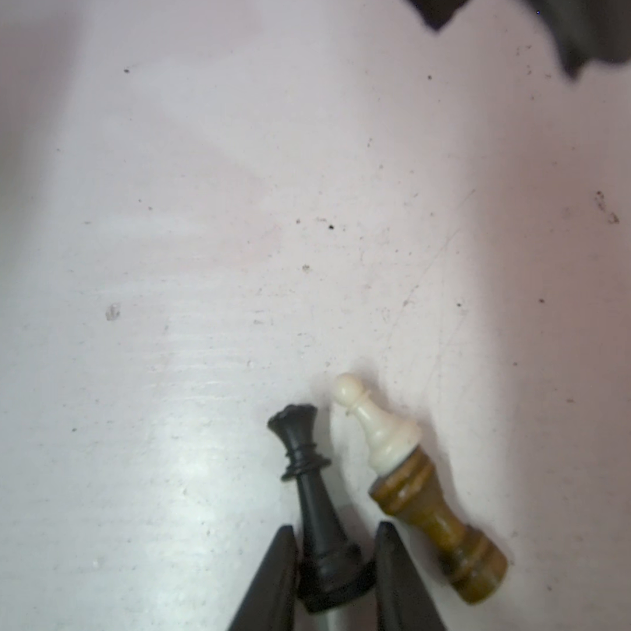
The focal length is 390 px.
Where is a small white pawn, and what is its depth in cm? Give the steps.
Location: (379, 426)
Endpoints: (340, 375), (405, 459)
Apparent size = sqrt((405 - 340)^2 + (459 - 375)^2) = 106 px
Actual size: about 2.7 cm
Depth = focal length * actual size / apparent size = 390 * 2.7 / 106 = 9.9 cm
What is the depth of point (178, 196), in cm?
13.5
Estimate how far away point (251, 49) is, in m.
0.15
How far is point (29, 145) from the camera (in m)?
0.15
